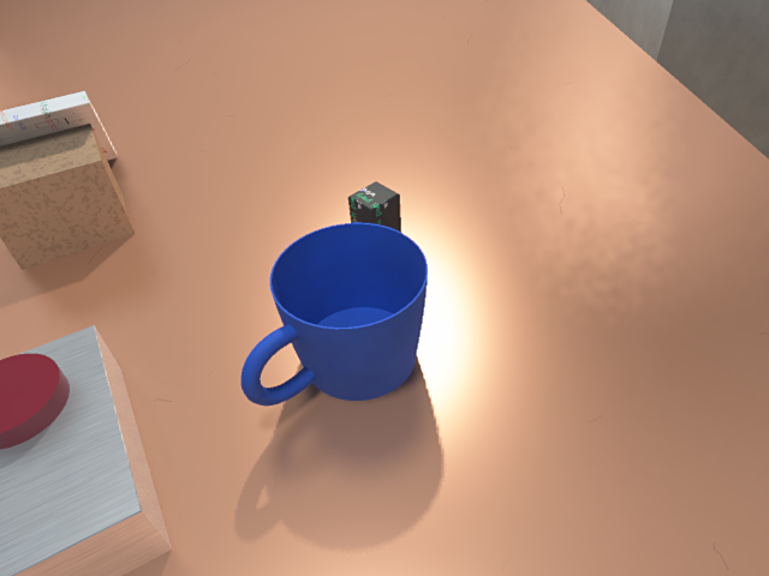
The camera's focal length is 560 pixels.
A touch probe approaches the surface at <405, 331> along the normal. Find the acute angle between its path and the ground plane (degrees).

Approx. 5°

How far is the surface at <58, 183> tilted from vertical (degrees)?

Approx. 0°

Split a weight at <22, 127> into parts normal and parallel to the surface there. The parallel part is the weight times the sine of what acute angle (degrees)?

Approx. 44°

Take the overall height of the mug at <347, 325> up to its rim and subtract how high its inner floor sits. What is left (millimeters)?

Approx. 65 millimeters

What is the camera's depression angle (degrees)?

Approx. 43°

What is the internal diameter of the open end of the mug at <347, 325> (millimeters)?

Approx. 84 millimeters

